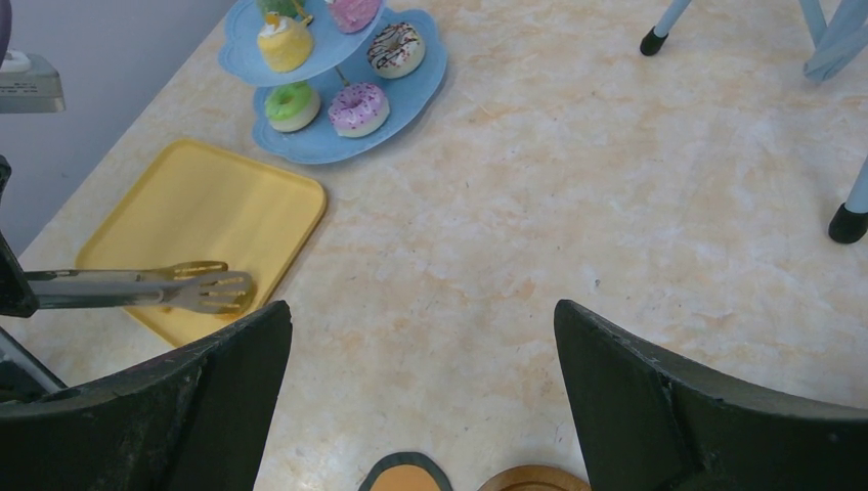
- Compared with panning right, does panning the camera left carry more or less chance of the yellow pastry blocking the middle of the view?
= more
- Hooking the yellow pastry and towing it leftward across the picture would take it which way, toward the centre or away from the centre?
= away from the centre
